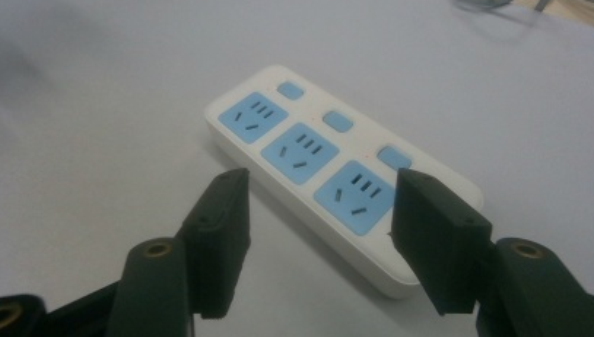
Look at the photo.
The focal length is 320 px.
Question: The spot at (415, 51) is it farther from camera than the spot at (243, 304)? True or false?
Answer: true

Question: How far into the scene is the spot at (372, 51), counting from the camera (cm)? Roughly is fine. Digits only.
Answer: 28

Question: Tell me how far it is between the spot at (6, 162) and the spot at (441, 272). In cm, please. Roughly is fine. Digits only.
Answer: 29

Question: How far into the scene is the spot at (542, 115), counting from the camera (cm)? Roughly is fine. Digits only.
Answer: 23

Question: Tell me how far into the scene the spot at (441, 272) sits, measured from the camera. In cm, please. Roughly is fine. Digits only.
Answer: 7

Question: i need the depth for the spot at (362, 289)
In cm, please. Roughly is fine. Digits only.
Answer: 17

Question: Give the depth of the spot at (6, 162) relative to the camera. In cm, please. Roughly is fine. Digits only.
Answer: 23

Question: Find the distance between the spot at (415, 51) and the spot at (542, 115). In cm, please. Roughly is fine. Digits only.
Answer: 11

